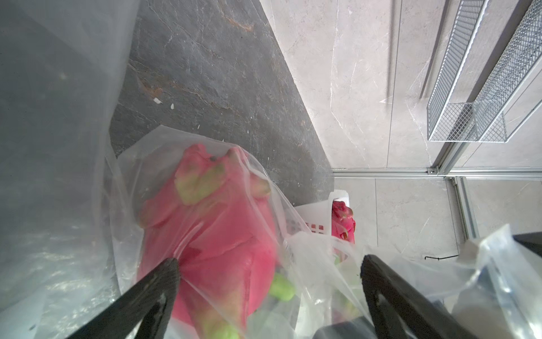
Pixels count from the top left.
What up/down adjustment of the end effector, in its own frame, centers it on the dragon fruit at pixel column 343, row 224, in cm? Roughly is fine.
19 centimeters down.

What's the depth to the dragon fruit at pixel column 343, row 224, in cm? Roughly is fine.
38 centimeters.

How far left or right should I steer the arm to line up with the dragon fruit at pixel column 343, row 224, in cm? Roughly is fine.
15 centimeters right.

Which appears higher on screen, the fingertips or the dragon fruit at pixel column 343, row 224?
The dragon fruit at pixel column 343, row 224.

